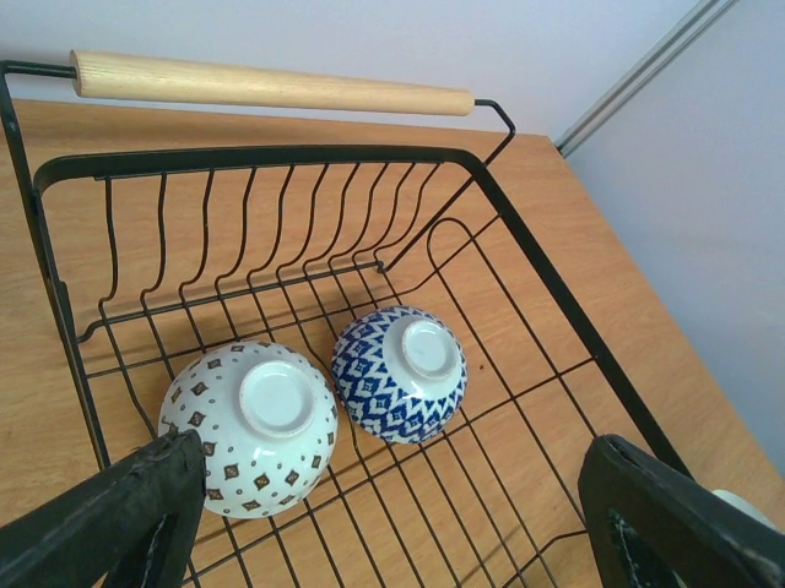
Are the fingertips left or right of the dotted white bowl @ (258, 403) from this viewpoint?
right
The dotted white bowl @ (258, 403) is fixed in place; which horizontal direction should the blue-and-white bowl @ (399, 361) be shifted to reach it?
left
